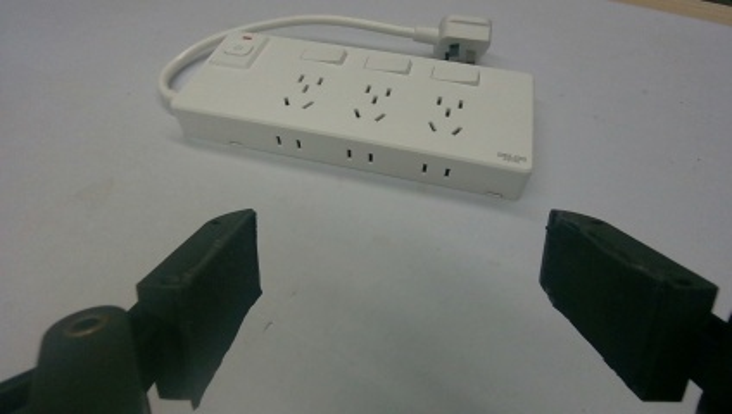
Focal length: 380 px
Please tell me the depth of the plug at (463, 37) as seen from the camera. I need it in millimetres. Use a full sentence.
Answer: From the viewpoint of this photo, the plug at (463, 37) is 253 millimetres away.
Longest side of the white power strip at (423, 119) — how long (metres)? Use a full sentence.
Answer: From one end to the other, the white power strip at (423, 119) is roughly 0.211 metres.
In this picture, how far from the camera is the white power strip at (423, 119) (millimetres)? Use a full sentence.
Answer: Measured from the camera, the white power strip at (423, 119) is 214 millimetres away.
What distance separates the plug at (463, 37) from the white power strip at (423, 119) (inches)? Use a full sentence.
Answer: distance from the plug at (463, 37) to the white power strip at (423, 119) is roughly 3.3 inches
